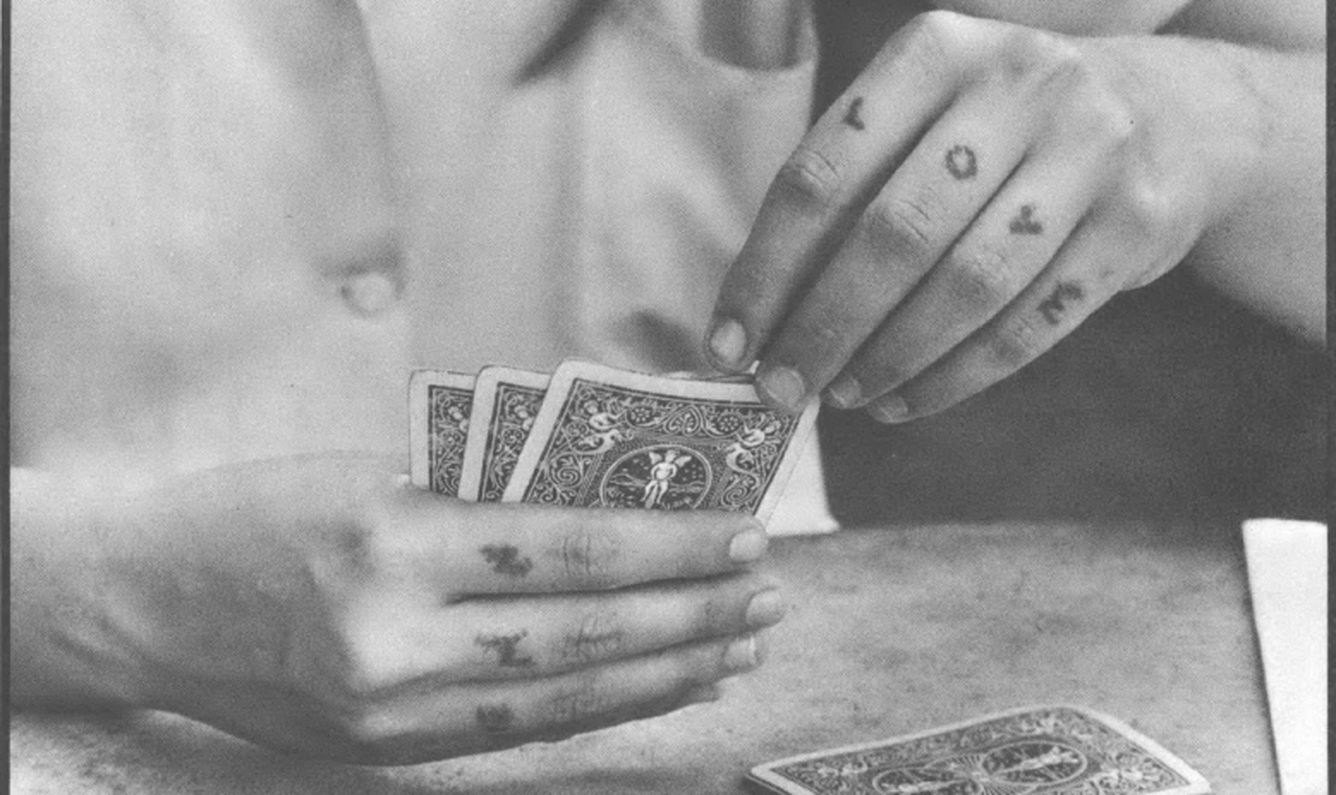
Along the viewing direction, how far away is the playing card at (656, 443)?
(A) 14.1 inches (B) 20.5 inches
B

